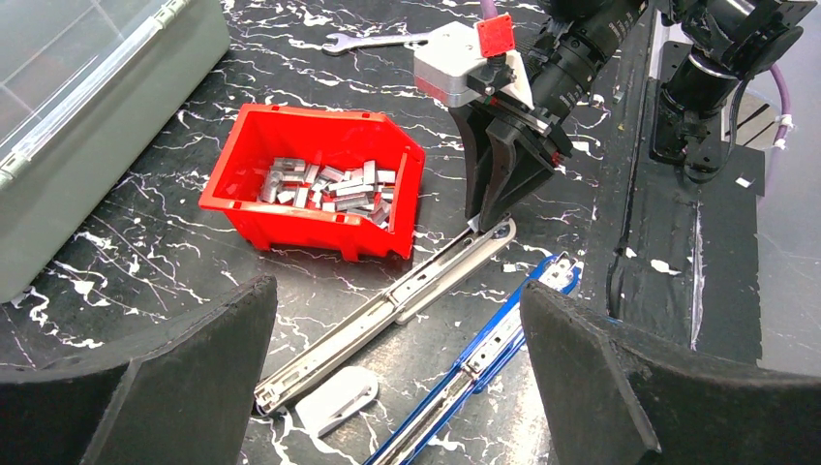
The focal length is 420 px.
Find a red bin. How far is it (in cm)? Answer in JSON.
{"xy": [337, 139], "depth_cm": 42.2}
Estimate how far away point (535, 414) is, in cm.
33.8
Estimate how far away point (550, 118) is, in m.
0.287
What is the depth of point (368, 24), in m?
0.580
